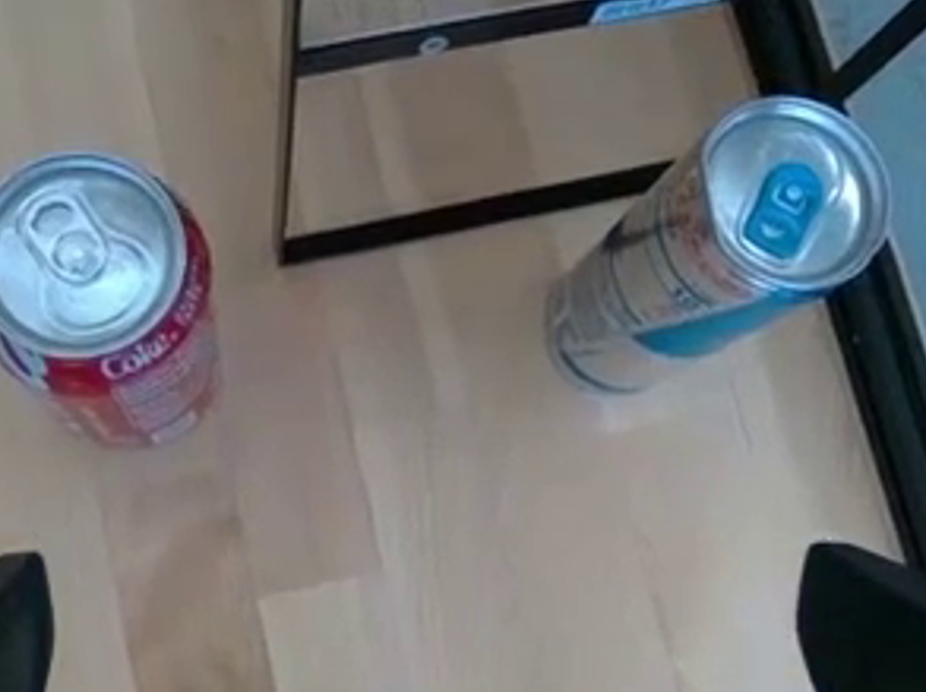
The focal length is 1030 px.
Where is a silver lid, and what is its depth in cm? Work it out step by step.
Position in the image: (80, 241)
Endpoints: (77, 156), (77, 355)
Apparent size = 355 − 156 = 199 px
Actual size ≈ 5.2 cm
Depth = focal length × actual size ÷ apparent size = 1030 × 5.2 ÷ 199 = 26.9 cm
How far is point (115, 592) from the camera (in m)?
0.364
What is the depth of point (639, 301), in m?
0.307
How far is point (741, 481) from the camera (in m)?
0.387
